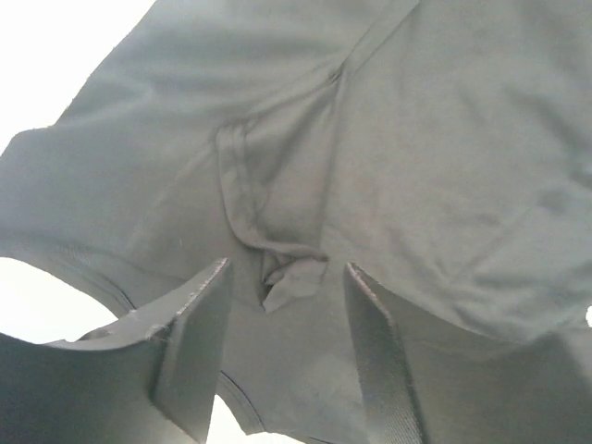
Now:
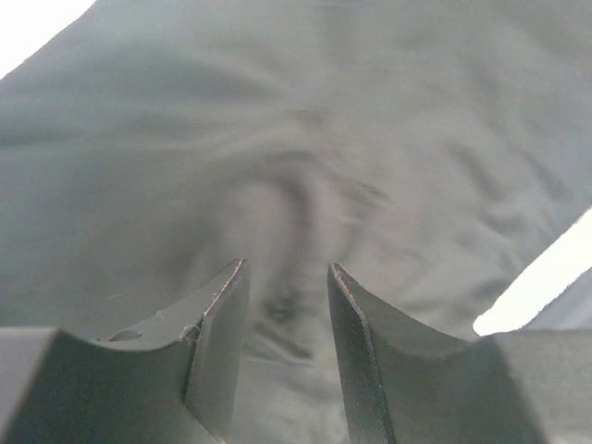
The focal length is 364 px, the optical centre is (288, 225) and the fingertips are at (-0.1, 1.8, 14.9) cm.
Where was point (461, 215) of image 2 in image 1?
[545, 174]
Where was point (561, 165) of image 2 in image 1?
out of view
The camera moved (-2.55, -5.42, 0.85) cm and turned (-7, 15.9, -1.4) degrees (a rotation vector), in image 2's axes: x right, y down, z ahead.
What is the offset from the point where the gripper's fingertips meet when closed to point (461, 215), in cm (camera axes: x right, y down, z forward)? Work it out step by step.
Same point in image 1: (545, 174)
Lens distortion: small
Without the rotation = (545, 174) rotated by (7, -15.9, 1.4) degrees = (421, 142)
Parallax in y = 142 − 215 = -73 px
Pixels from centre = 142 − 225 = -83 px
Depth = (focal length × move down − pixels from centre × move ahead) ÷ parallax = (364 × (-5.42) − (-83) × 0.85) ÷ (-73) = (-1972.88 − (-70.55)) ÷ (-73) = -1902.33 ÷ (-73) = 26.1 cm
Right of the camera = (x − centre x) × depth ÷ focal length = (461 − 288) × 26.1 ÷ 364 = 12.4 cm
Down from the camera = (y − centre y) × depth ÷ focal length = (215 − 225) × 26.1 ÷ 364 = -0.7 cm
Offset = (right, down, depth) − fingertips = (12.4, -0.7, 26.1) − (-0.1, 1.8, 14.9) = (12.5, -2.5, 11.2) cm
Would the fingertips close on that exact spot? no
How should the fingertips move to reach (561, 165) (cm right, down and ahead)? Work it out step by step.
Same point in image 1: out of view, so can't triangulate
Depth ≈ 28.1 cm
Right of the camera ≈ 21.4 cm
Down from the camera ≈ -4.7 cm
Offset = (right, down, depth) − fingertips = (21.4, -4.7, 28.1) − (-0.1, 1.8, 14.9) = (21.5, -6.5, 13.2) cm
Would the fingertips close on that exact spot? no
